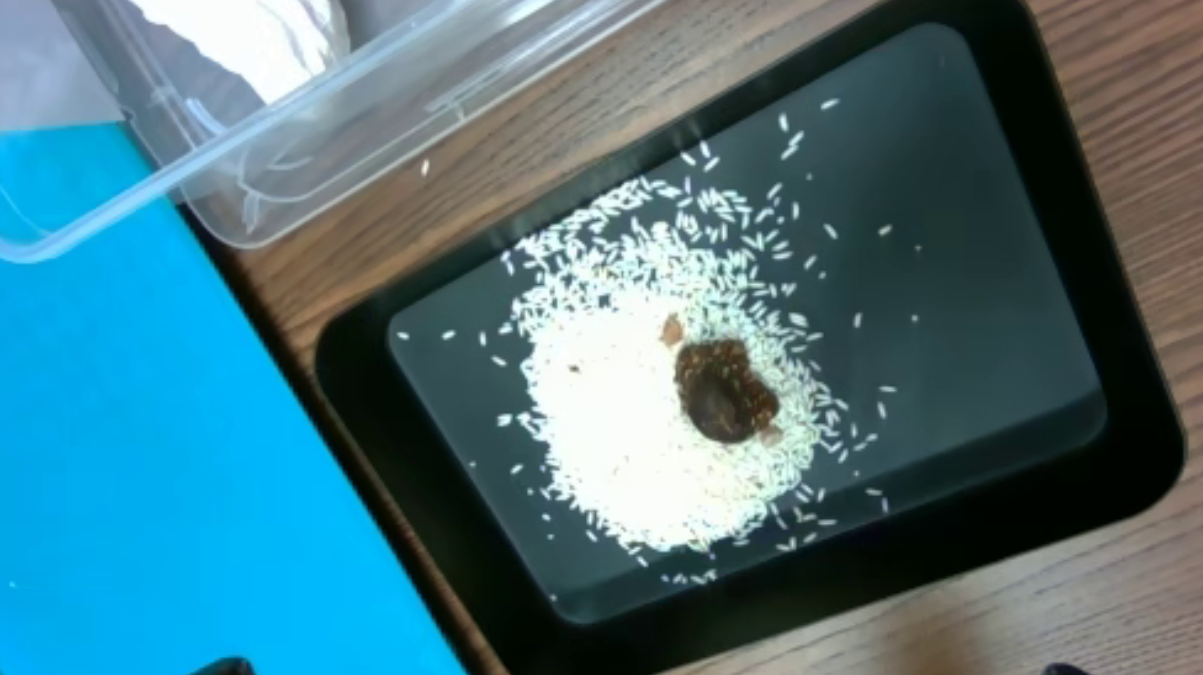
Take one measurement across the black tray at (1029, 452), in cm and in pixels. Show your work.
Real span ≈ 28.3 cm
Edges: (383, 482), (1103, 221)
Span in pixels = sqrt((1103 - 383)^2 + (482 - 221)^2) = 766 px
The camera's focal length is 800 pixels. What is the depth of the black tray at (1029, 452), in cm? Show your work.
Distance = focal length * real span / span in pixels = 800 * 28.3 / 766 = 29.6 cm
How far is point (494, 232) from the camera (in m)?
0.31
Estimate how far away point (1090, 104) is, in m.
0.26
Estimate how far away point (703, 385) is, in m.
0.30
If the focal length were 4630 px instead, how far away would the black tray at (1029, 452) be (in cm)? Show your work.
Distance = focal length * real span / span in pixels = 4630 * 28.3 / 766 = 171.1 cm
